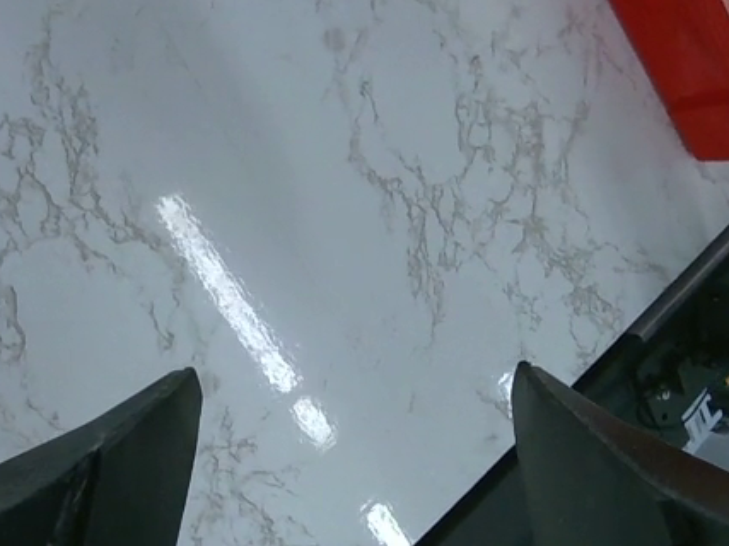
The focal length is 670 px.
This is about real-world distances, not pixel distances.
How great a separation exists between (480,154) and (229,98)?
0.16 m

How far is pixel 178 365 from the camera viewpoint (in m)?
0.33

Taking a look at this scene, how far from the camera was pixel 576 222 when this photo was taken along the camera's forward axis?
18.34 inches

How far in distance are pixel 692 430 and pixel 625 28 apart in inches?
12.73

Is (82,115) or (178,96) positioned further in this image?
(178,96)

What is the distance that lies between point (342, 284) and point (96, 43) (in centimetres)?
17.0

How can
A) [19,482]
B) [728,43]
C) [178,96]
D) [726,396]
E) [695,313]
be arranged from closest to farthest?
[19,482] → [178,96] → [728,43] → [695,313] → [726,396]

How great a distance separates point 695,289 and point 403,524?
0.31 meters

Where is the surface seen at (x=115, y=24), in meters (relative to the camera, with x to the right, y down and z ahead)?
(-0.114, -0.113, 0.307)

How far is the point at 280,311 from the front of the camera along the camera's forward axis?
1.168 ft

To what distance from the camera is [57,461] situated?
90 millimetres

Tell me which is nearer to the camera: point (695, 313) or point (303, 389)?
point (303, 389)

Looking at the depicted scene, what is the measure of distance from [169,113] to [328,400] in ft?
0.57

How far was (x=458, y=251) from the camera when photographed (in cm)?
41.5

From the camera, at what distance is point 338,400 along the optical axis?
1.238ft

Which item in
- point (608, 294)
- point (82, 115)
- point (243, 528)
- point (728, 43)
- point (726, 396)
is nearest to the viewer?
point (82, 115)

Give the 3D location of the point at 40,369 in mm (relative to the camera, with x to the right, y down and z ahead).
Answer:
(-146, 44, 297)

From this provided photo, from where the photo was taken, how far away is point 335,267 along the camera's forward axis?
371 millimetres

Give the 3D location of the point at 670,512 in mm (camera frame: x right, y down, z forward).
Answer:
(35, 27, 75)

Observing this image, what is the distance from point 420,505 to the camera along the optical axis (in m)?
0.41

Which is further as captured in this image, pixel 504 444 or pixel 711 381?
pixel 711 381

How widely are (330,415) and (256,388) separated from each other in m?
0.05

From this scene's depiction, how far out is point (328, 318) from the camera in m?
0.37
